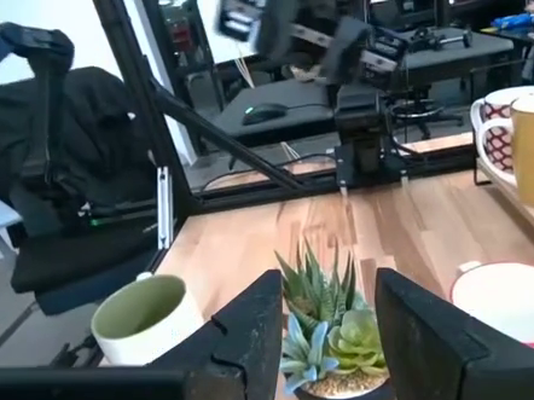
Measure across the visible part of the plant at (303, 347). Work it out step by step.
True span ≈ 4.9 cm
Edge pixels: (295, 317), (313, 381)
Span in the image = √((313 − 295)² + (381 − 317)²) = 66 px
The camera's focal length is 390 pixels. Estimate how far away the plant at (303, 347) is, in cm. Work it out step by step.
Depth = focal length × true span / span in the image = 390 × 4.9 / 66 = 29.0 cm
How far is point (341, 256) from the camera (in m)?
0.542
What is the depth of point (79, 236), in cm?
81.1
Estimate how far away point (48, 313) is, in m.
1.225
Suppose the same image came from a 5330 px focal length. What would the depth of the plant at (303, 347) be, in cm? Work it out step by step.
Depth = focal length × true span / span in the image = 5330 × 4.9 / 66 = 395.7 cm
